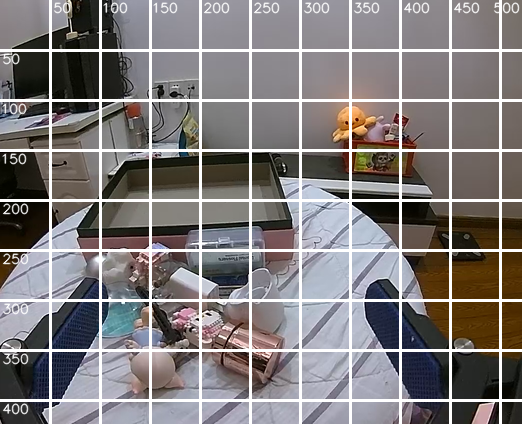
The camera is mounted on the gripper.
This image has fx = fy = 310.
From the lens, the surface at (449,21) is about 1.093 m away.
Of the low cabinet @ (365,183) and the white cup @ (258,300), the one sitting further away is the low cabinet.
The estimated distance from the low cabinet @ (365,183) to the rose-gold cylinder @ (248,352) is 1.150 m.
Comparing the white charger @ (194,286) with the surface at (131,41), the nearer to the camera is the white charger @ (194,286).
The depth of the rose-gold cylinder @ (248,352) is 0.242 m.
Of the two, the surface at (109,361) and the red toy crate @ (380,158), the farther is the red toy crate @ (380,158).
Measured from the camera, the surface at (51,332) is 0.067 m away.
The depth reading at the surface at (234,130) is 1.540 m.
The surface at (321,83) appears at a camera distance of 1.369 m.
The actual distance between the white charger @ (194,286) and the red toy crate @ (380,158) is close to 1.215 m.
